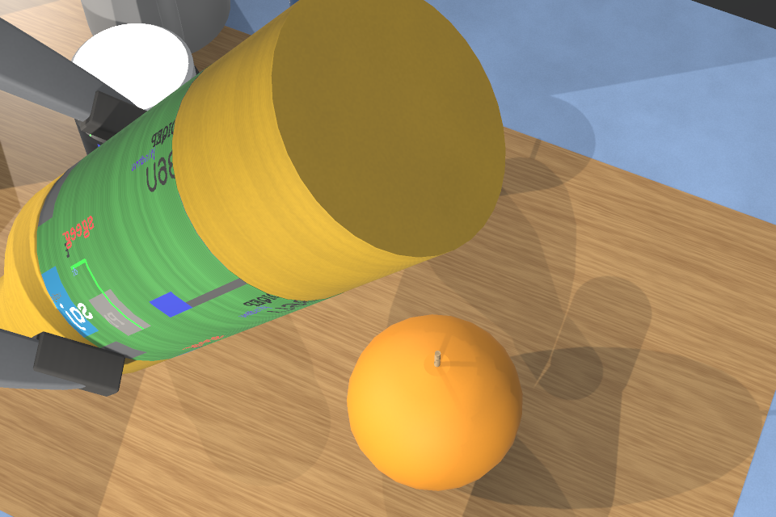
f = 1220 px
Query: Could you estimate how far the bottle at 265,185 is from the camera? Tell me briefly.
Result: Maybe 23.7 centimetres.
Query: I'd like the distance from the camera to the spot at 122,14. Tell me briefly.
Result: The camera is 67.3 centimetres from the spot at 122,14.
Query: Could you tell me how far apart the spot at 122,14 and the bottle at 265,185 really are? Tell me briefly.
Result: About 46.9 centimetres.
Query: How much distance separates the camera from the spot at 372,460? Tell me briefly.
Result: I'd say 53.6 centimetres.
